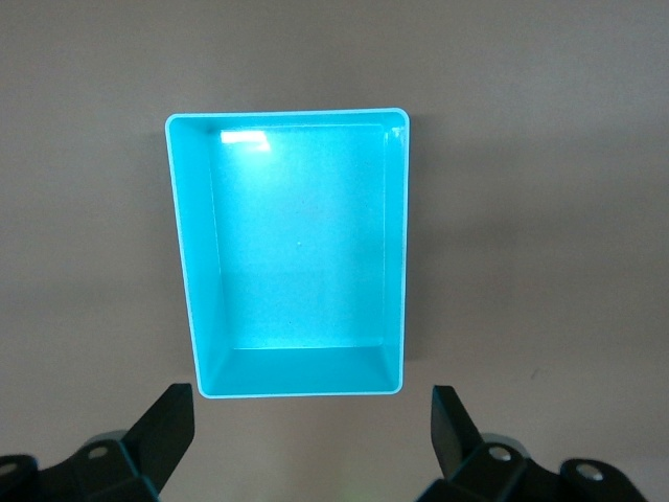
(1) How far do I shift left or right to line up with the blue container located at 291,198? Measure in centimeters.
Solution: left: 5.0cm
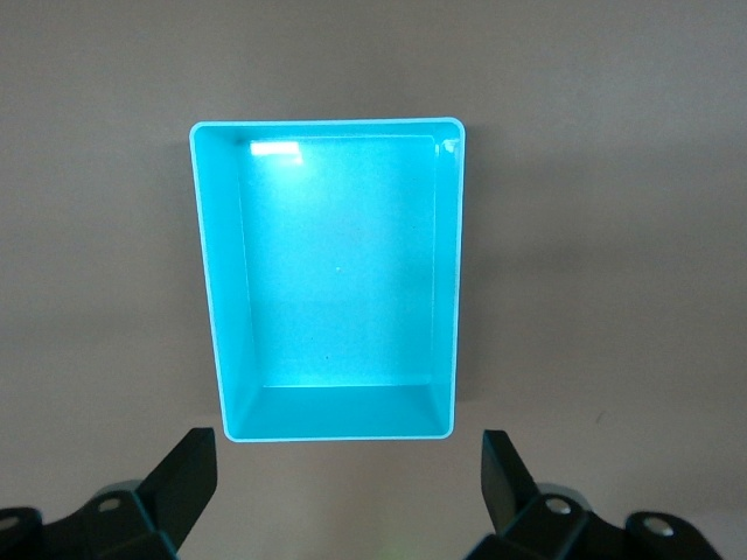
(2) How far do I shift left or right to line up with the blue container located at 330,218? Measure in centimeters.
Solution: left: 4.3cm
